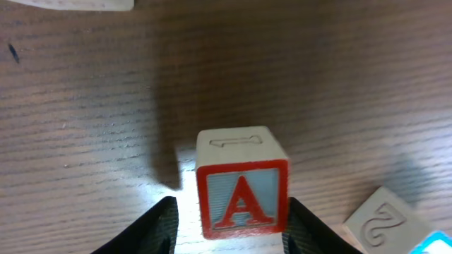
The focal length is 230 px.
(1) depth of the block located at (242,161)
Tell me briefly.
Solution: The block located at (242,161) sits about 7.3 cm away.
(2) Give your best guess for how wide the block located at (242,161) is. Tell me briefly.
Solution: 2.9 cm wide.
